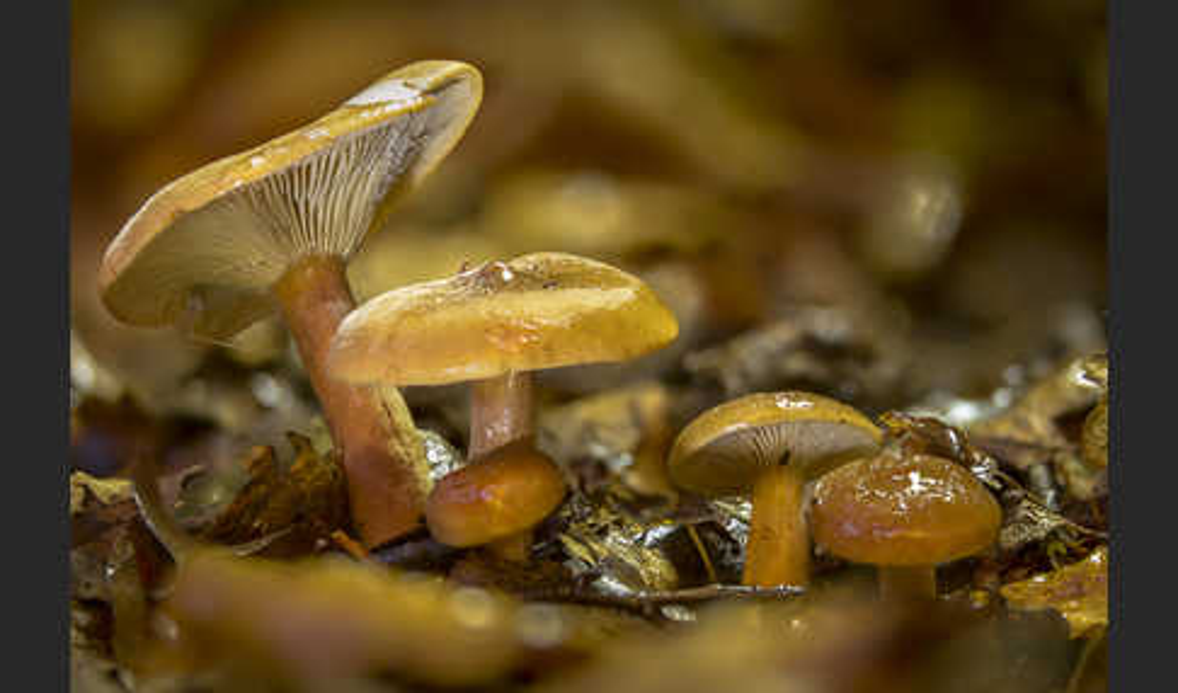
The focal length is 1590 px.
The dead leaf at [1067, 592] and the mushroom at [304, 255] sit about 10.7 cm from each other.
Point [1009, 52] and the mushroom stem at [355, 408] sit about 13.4 cm from each other.
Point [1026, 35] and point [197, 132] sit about 14.2 cm from each other.
